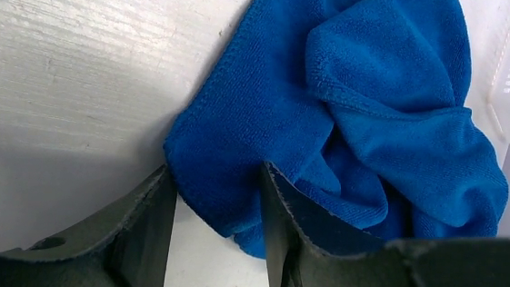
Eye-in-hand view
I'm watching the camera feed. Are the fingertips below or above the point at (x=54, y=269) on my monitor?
above
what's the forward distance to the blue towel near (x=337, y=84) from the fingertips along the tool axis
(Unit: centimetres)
2.5
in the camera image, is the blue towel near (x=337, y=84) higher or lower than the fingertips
higher
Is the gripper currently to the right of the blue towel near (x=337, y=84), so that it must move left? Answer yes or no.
no
